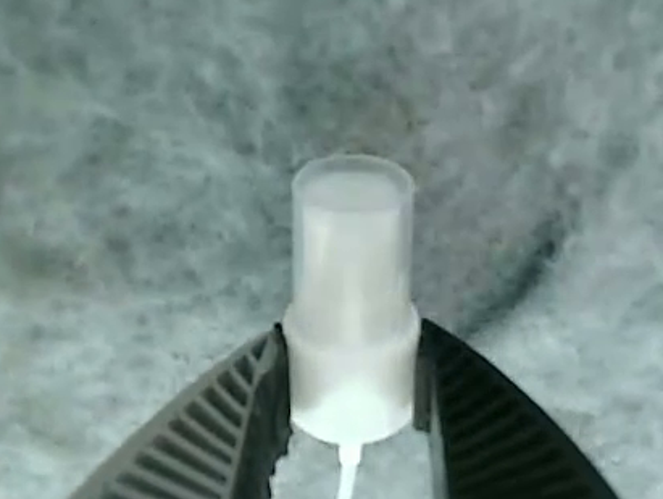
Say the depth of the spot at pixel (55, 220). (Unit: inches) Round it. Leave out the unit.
5
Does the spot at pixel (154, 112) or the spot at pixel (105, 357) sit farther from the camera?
spot at pixel (105, 357)
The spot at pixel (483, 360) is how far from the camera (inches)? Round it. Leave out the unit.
5
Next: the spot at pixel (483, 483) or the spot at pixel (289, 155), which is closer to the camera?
spot at pixel (483, 483)
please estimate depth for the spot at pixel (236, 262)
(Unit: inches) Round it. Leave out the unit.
5
